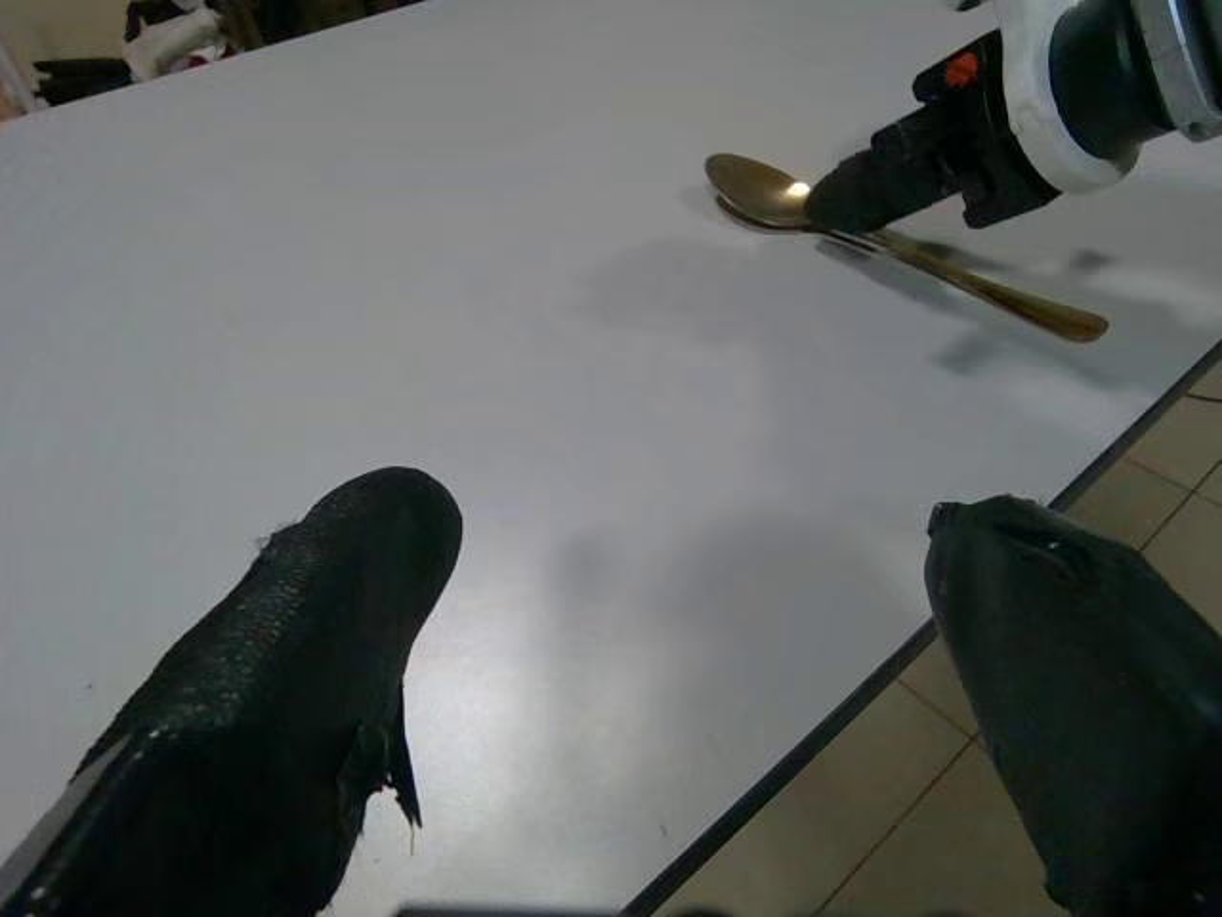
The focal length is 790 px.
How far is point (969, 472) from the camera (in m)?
0.260
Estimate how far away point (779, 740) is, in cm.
20.7
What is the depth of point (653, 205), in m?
0.372
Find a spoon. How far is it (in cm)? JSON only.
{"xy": [757, 191], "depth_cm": 37.2}
